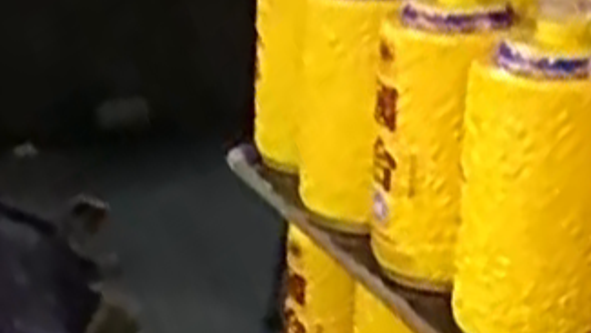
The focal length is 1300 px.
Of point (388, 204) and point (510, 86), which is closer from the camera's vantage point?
point (510, 86)

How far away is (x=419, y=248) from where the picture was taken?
77.4 cm

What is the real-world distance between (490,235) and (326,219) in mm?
196

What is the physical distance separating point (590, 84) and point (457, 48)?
0.114 metres

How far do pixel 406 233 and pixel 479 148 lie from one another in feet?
0.370

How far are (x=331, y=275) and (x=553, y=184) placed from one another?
0.405 m

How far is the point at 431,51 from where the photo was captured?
0.757m

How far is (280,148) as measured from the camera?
3.178ft

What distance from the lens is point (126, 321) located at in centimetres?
284.3

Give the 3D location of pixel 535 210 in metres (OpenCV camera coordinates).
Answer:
(0.120, 0.022, 0.662)

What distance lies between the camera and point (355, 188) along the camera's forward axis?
0.843 metres

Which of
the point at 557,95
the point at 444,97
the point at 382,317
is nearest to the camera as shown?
the point at 557,95

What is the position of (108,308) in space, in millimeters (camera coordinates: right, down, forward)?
(-402, 305, 2776)

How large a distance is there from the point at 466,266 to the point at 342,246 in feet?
0.636

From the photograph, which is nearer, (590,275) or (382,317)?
(590,275)

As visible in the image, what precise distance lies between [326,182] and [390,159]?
0.076 meters

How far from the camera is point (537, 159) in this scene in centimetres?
65.8

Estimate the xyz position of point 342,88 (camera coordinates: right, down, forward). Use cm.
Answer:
(3.0, -5.0, 84.2)

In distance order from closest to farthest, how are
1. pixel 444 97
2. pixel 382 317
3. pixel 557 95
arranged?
pixel 557 95, pixel 444 97, pixel 382 317

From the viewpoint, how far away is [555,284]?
26.40 inches

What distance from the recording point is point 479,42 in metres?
0.750

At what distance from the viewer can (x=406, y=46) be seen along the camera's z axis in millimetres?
766

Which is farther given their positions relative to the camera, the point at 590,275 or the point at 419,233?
the point at 419,233
